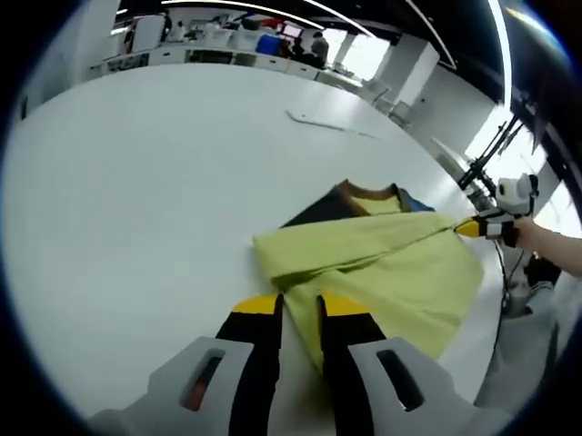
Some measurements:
The z-distance from the camera to the garment located at [374, 273] is 15 cm.
The z-distance from the camera to the spot at pixel [370, 116] is 67 cm.
The z-distance from the camera to the spot at pixel [383, 213] is 22 cm.
The z-distance from the camera to the spot at pixel [292, 324] is 12 cm.
The z-distance from the camera to the spot at pixel [330, 116] is 44 cm.
